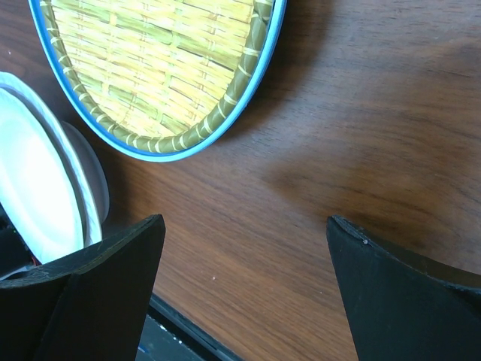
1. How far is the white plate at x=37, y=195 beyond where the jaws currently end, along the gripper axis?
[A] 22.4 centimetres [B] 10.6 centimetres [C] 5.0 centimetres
[B] 10.6 centimetres
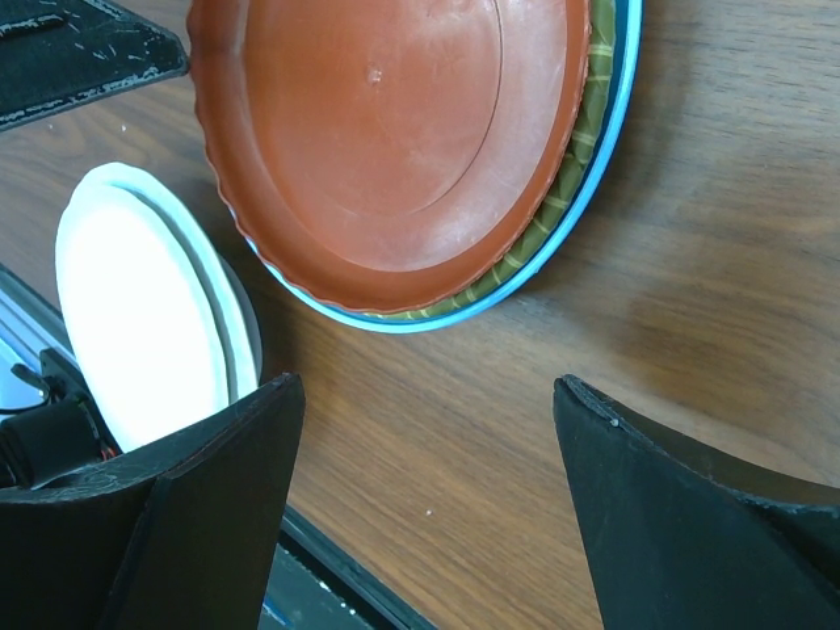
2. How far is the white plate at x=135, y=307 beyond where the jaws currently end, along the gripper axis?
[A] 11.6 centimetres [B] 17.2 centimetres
[A] 11.6 centimetres
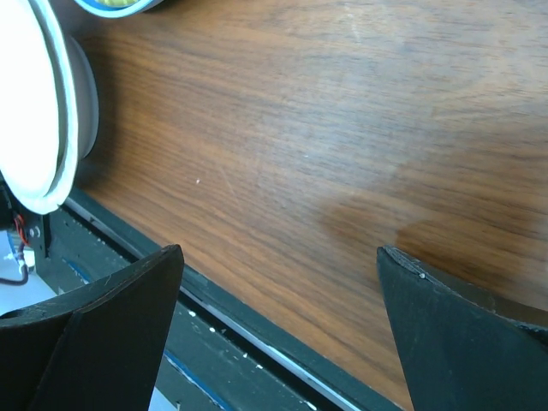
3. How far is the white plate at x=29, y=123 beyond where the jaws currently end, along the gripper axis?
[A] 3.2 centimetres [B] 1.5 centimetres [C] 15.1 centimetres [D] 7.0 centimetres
[C] 15.1 centimetres
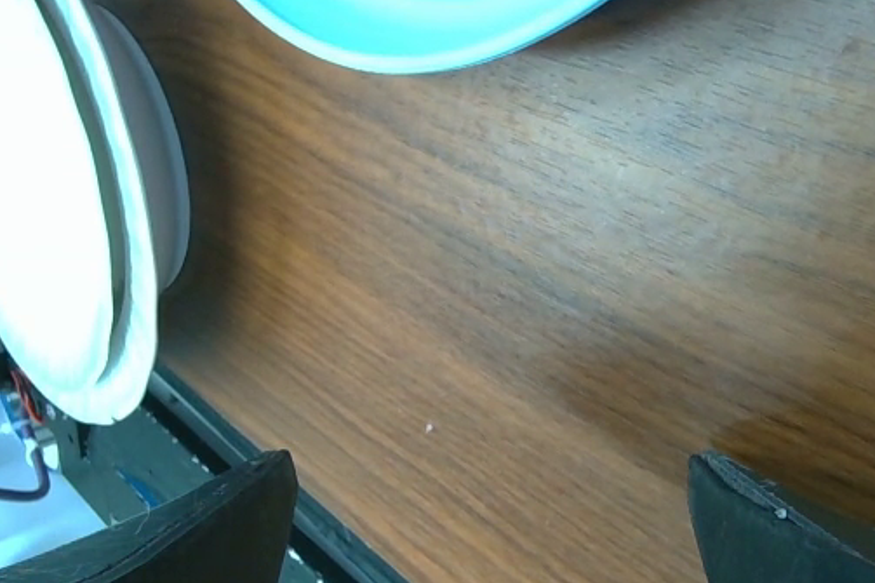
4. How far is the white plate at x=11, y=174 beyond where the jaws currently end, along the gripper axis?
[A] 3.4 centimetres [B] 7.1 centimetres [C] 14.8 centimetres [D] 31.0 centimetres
[C] 14.8 centimetres
